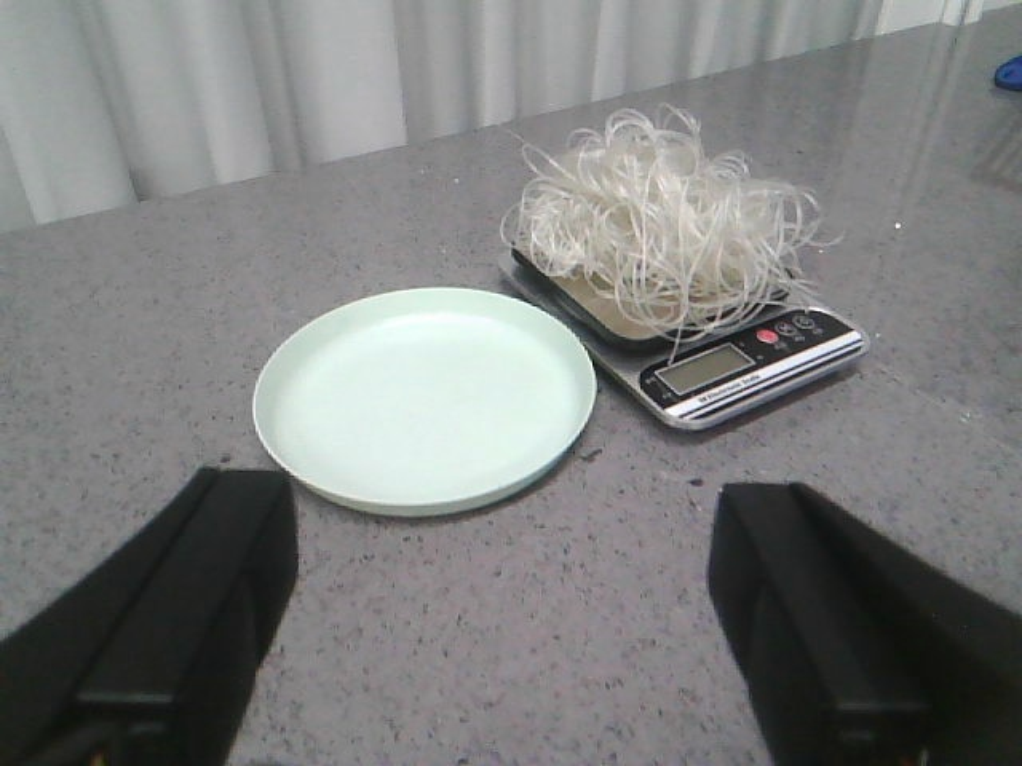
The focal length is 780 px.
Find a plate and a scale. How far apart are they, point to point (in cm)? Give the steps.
Plate: at (431, 399), depth ≈ 44.0 cm
Scale: at (697, 383), depth ≈ 42.3 cm
Offset across the image ≈ 14.5 cm
Depth offset = 44.0 - 42.3 = 1.7 cm
Straight-line distance = √(offset across the image² + depth offset²) = √(14.5² + 1.7²) = 14.6 cm
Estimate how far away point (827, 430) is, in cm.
42.1
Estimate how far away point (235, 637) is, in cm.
8.6
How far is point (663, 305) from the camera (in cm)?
45.8
